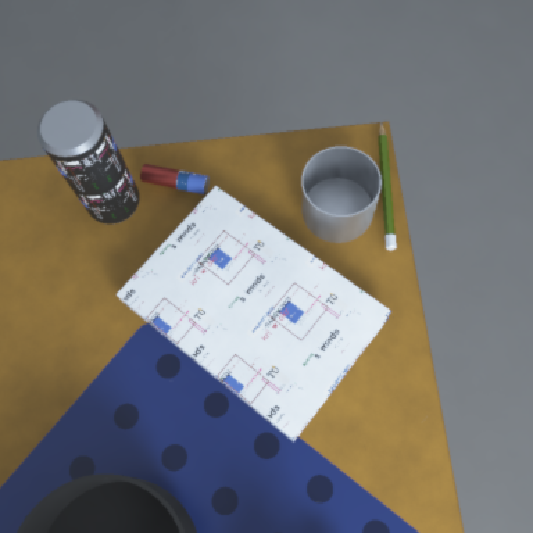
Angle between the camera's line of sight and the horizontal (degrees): 69
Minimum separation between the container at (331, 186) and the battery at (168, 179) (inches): 3.7
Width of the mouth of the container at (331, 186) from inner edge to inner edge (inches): 2.6
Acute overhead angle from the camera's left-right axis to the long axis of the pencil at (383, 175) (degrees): 90
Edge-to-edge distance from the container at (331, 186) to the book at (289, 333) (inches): 0.9
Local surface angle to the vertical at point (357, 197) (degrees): 90
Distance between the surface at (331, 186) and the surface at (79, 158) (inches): 9.4
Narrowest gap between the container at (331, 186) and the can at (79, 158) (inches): 6.2
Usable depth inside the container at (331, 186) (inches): 2.1
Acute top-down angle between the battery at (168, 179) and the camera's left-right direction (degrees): 14
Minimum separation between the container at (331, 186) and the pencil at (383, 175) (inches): 0.3
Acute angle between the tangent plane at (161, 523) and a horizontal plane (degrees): 0
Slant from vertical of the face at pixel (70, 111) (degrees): 90
